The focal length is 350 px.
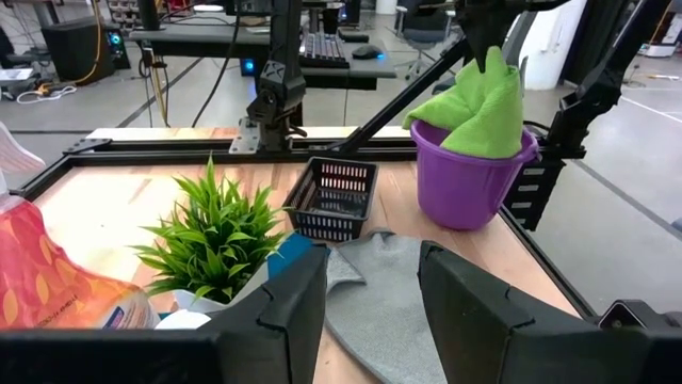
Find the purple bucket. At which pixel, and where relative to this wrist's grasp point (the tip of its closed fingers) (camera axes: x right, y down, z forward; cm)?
[458, 187], offset (13.5, -3.0, 32.8)

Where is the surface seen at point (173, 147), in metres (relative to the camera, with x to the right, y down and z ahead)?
(-0.332, -0.094, 0.669)

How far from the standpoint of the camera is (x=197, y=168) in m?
0.625

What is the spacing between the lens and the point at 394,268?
410 millimetres

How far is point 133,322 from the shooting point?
0.658 ft

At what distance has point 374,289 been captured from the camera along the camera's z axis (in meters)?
0.392

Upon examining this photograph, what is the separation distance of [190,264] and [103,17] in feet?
15.673

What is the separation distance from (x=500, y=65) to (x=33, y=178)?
71.9 cm

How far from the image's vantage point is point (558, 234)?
1.853 metres

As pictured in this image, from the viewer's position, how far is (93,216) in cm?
49.9

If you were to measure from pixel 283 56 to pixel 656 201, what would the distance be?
2642mm

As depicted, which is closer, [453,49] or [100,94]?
[453,49]

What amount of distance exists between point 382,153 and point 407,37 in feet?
14.282

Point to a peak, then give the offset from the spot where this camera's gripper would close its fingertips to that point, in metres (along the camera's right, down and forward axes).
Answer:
(490,64), offset (0.163, -0.174, 0.295)

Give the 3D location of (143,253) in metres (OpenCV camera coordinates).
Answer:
(-0.169, 0.048, 0.289)

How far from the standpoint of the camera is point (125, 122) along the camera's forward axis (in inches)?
119.22

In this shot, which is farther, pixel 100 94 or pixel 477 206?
pixel 100 94

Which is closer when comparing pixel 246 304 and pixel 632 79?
pixel 246 304

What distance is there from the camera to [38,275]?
0.514 feet
